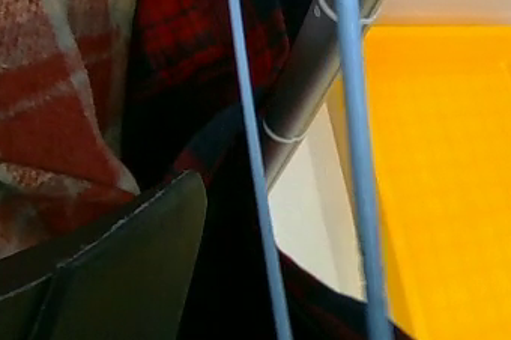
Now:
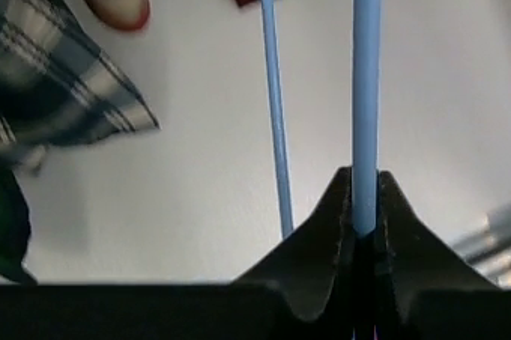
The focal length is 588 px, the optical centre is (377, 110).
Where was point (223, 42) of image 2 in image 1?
out of view
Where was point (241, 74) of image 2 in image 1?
out of view
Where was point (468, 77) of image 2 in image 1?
out of view
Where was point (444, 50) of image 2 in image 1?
out of view
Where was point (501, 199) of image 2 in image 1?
out of view
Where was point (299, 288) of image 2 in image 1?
on the gripper
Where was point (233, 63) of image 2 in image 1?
out of view
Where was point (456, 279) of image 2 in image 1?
on the gripper
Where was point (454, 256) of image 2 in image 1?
on the gripper
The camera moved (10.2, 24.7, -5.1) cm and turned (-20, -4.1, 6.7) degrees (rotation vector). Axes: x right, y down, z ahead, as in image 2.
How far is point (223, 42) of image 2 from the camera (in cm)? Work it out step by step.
In image 1: out of view, so can't triangulate
Depth: about 54.0 cm
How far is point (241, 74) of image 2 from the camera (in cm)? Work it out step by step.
In image 1: out of view, so can't triangulate
Depth: about 54.0 cm
